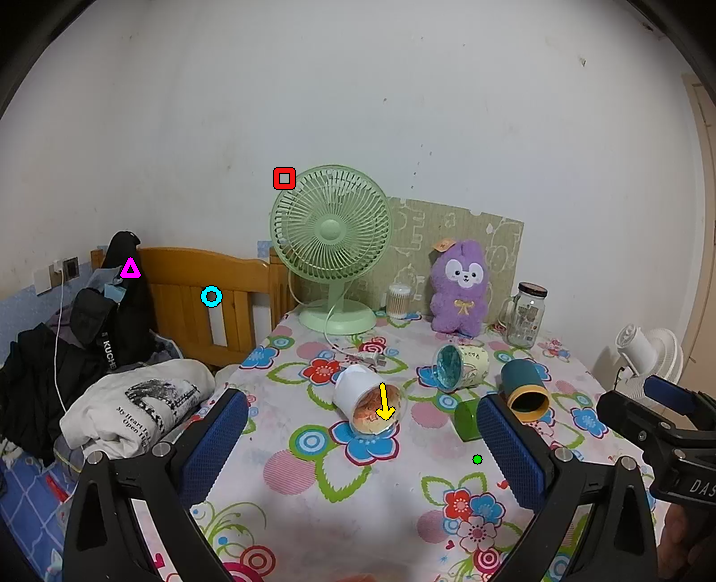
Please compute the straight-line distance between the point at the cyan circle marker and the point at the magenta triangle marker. 28.3 centimetres
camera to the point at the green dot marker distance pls 27.3 centimetres
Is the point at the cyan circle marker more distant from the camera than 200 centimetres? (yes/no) No
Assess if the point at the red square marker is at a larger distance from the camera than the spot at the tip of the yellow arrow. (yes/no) Yes
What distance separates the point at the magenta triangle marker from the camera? 59.0 centimetres
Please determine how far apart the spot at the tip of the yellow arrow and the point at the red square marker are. 59.5 centimetres
